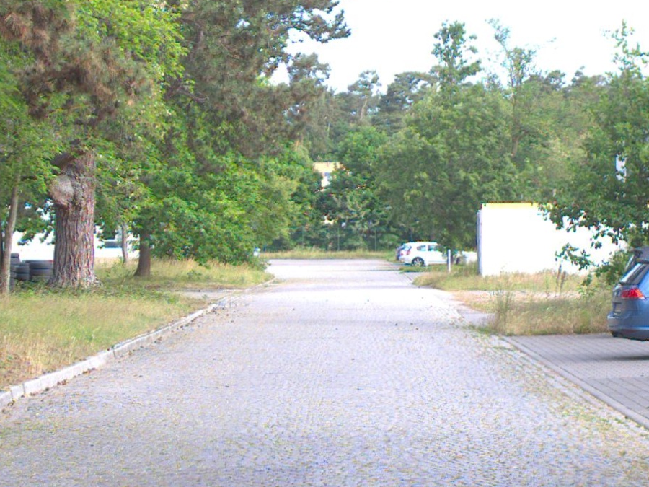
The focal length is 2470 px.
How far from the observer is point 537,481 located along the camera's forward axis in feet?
54.7

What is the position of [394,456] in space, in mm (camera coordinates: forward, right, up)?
(18286, 523, -1563)

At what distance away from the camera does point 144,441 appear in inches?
776

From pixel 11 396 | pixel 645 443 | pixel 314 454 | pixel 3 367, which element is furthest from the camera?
pixel 3 367

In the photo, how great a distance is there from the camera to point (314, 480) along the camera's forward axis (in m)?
16.1

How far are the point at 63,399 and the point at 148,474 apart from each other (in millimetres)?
9356

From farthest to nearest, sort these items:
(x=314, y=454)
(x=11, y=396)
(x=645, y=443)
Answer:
1. (x=11, y=396)
2. (x=645, y=443)
3. (x=314, y=454)

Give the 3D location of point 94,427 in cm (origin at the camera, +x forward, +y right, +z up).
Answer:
(2150, -200, -159)

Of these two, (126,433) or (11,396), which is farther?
(11,396)

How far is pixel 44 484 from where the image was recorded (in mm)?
16329

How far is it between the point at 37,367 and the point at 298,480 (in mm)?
12469

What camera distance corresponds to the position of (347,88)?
2492 inches

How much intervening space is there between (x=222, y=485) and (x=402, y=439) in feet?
13.2

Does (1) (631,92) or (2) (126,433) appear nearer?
(2) (126,433)

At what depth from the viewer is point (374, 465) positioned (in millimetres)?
17321

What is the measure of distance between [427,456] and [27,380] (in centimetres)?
844

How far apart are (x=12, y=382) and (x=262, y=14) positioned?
77.5ft

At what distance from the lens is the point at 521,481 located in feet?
54.6

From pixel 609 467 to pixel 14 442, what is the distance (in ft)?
16.4

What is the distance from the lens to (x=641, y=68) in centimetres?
4539

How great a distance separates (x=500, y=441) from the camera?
19826mm

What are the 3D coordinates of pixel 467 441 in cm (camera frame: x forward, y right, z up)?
(1969, 114, -156)
